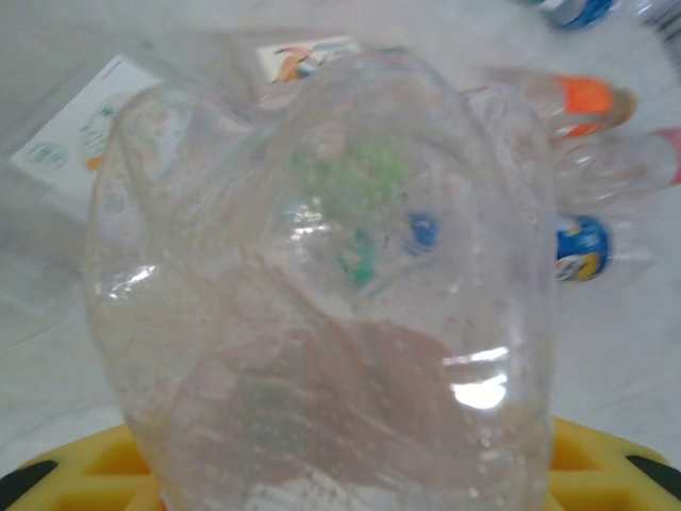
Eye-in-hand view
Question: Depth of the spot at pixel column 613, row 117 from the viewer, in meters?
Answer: 0.425

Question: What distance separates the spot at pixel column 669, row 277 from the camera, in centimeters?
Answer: 43.7

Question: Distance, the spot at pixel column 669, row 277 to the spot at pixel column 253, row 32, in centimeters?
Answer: 47.8

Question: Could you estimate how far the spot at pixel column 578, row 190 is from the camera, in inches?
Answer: 14.9

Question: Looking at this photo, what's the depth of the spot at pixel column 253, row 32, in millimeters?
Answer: 340

